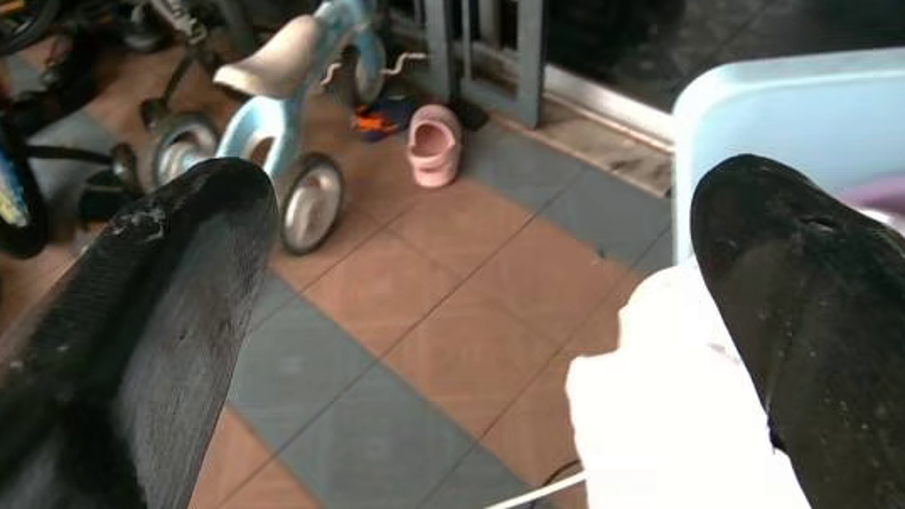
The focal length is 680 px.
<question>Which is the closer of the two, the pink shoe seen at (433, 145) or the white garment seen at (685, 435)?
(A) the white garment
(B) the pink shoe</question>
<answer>A</answer>
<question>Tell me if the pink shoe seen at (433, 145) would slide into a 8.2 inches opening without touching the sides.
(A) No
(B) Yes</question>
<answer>B</answer>
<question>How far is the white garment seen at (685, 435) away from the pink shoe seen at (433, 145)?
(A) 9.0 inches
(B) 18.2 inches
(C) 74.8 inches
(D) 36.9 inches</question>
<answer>D</answer>
